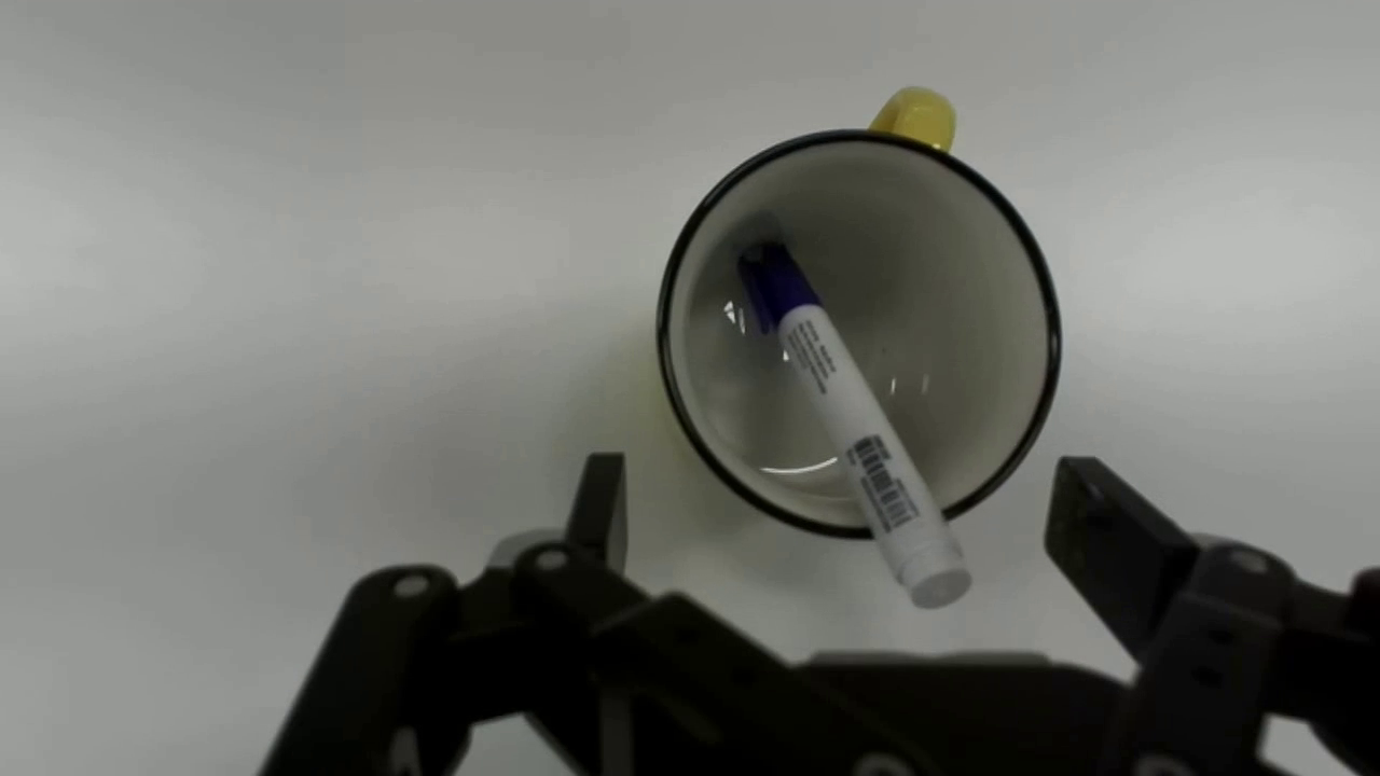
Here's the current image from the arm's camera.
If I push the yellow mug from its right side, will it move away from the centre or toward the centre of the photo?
toward the centre
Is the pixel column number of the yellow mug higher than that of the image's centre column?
yes
